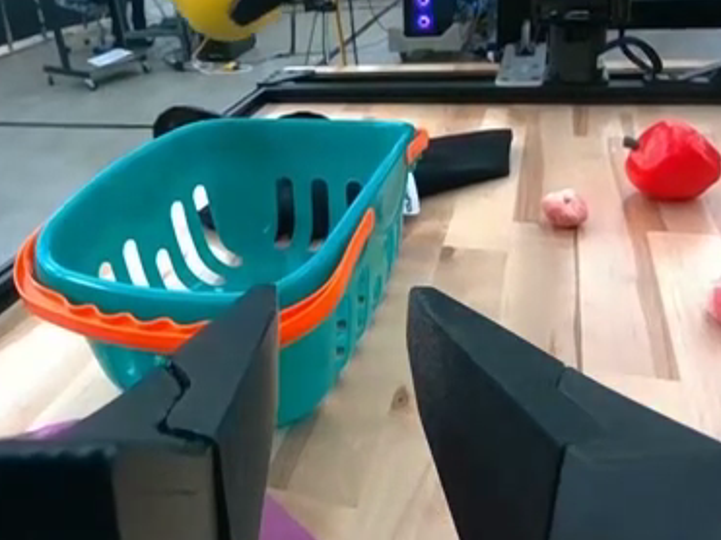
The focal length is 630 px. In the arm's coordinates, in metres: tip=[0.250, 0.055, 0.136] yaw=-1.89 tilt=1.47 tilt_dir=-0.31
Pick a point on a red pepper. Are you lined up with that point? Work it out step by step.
Red pepper: at (673, 158)
Going straight down, the gripper lands: below the image
Offset right in the image ≈ 0.255 m
Offset up in the image ≈ 0.331 m
Image right, in the arm's axes = (cos(yaw), sin(yaw)) = (cos(-1.89), sin(-1.89)) = (-0.314, -0.949)
Image up, in the arm's axes = (-sin(yaw), cos(yaw)) = (0.949, -0.314)
Move = offset right · image right + offset up · image up = 0.255 · (-0.314, -0.949) + 0.331 · (0.949, -0.314) = (0.234, -0.346) m
Goal = tip + move = (0.250, 0.055) + (0.234, -0.346) = (0.484, -0.291) m
Distance to move = √(0.234² + (-0.346)²) = 0.418 m
Lined up (within 0.02 m)? 0.418 ≥ 0.02, so no
